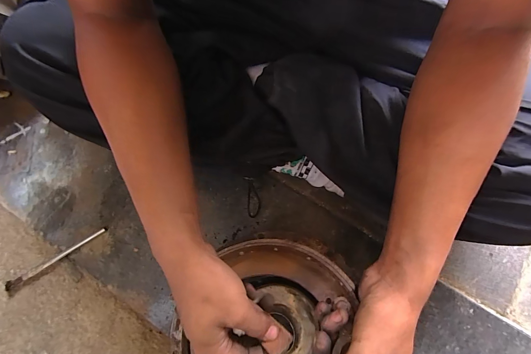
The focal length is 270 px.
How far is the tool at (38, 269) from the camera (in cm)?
42.7
